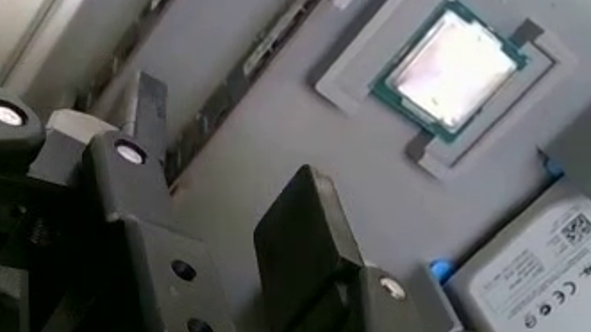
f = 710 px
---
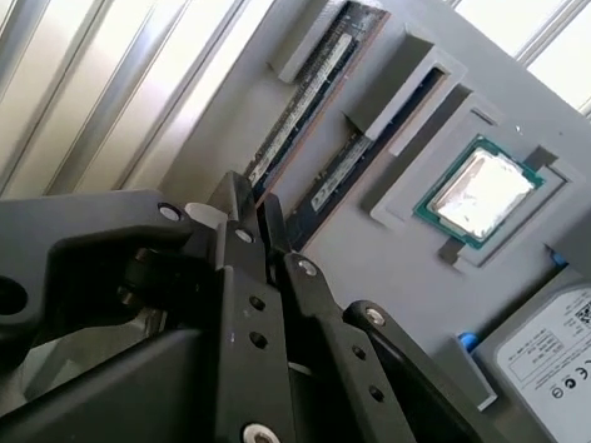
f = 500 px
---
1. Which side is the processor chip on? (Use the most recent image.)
right
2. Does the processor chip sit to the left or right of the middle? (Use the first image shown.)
right
